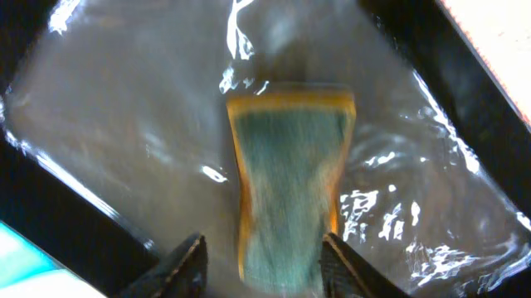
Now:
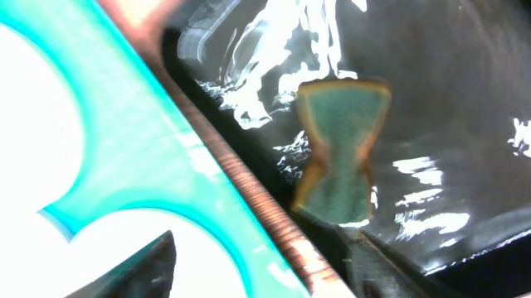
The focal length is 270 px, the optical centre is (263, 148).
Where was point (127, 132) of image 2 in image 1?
out of view
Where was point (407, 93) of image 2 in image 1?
[361, 92]
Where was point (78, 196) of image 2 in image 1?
out of view
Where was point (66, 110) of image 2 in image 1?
out of view
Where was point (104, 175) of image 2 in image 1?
out of view
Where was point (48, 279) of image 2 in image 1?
out of view
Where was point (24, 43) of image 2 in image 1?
out of view
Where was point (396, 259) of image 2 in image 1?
on the gripper
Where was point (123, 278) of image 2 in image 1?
on the gripper
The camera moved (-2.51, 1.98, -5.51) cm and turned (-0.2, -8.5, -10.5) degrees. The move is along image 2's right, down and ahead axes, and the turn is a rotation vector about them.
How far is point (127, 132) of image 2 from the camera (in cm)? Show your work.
Match in image 1: out of view, so can't triangulate
Depth ≈ 24.2 cm
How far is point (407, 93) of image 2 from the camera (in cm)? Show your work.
Match in image 1: (361, 92)
Lens distortion: small
Corrected for the turn = (361, 92) rotated by (0.2, 8.5, 10.5) degrees = (419, 111)
Shift in y = 111 - 93 = 18 px
Pixels from centre = 111 - 148 = -37 px
Depth = (focal length · move down - pixels from centre · move ahead) / shift = (270 · 1.98 - (-37) · (-5.51)) / 18 = (534.6 - 203.87) / 18 = 330.73 / 18 = 18.4 cm
